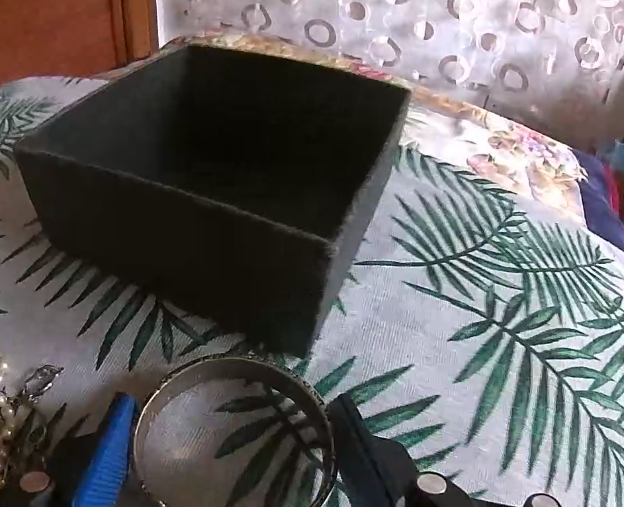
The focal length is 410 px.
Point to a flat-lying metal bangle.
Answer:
[323,489]

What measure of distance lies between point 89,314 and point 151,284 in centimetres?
2.8

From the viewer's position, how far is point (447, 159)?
878 mm

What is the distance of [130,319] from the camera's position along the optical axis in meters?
0.140

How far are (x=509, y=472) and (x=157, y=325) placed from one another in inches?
5.55

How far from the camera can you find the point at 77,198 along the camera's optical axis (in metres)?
0.123

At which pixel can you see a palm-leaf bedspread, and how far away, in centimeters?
(533, 385), 14.5 centimeters

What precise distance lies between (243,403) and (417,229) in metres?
0.123

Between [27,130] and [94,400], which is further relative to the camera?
[27,130]

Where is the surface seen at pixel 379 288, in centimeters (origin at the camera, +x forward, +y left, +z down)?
(16.8, -2.8, 1.4)

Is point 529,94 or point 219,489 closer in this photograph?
point 219,489

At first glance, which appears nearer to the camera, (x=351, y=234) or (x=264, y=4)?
(x=351, y=234)

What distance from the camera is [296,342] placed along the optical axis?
13.1cm

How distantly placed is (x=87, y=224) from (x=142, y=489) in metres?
0.094

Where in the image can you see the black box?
[209,200]

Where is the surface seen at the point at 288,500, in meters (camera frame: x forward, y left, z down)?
(0.104, 0.004, 0.071)

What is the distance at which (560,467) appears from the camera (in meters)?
0.121

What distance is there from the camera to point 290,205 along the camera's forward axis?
19.6 centimetres

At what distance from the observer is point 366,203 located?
0.439ft

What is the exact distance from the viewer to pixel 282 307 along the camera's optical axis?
12.1 centimetres
